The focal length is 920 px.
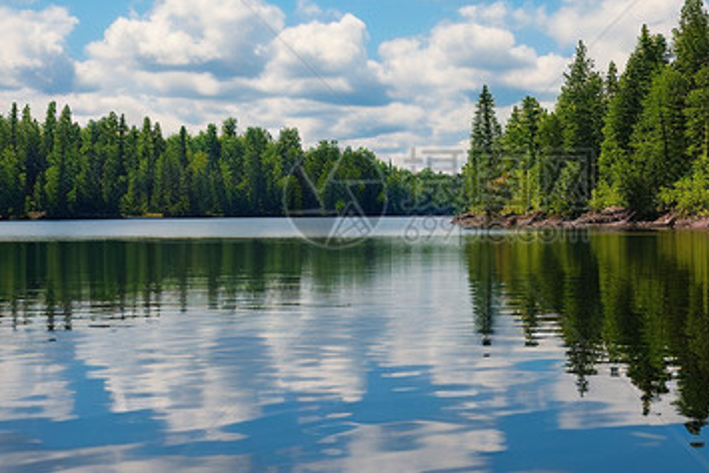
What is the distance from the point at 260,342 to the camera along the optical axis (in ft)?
90.7

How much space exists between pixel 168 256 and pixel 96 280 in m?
22.5

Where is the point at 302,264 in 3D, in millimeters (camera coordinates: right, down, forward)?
(-3276, 1828, 61463)

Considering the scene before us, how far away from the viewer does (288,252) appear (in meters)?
77.0

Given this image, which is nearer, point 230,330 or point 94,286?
point 230,330

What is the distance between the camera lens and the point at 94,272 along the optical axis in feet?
184

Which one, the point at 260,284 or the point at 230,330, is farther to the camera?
the point at 260,284

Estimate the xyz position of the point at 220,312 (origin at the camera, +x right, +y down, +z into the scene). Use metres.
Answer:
(-4.92, 2.83, 35.24)

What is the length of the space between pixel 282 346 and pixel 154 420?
8967mm

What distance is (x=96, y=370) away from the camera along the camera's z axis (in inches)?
921

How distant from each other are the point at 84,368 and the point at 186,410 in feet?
19.5

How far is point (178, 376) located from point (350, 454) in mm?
8210

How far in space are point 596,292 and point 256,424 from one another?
23.9m

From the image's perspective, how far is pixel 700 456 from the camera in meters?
14.4

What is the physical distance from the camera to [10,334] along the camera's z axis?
29813 mm

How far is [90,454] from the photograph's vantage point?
1570 centimetres

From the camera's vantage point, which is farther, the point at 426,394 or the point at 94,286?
the point at 94,286

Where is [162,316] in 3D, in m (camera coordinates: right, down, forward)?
(-6.84, 2.87, 34.23)

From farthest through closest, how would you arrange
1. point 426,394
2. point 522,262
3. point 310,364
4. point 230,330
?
1. point 522,262
2. point 230,330
3. point 310,364
4. point 426,394

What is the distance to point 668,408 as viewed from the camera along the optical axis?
58.0ft

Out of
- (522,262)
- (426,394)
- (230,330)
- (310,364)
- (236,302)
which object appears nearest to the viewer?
(426,394)

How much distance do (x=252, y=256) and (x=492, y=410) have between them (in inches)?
2174

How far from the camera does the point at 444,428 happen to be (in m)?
16.7
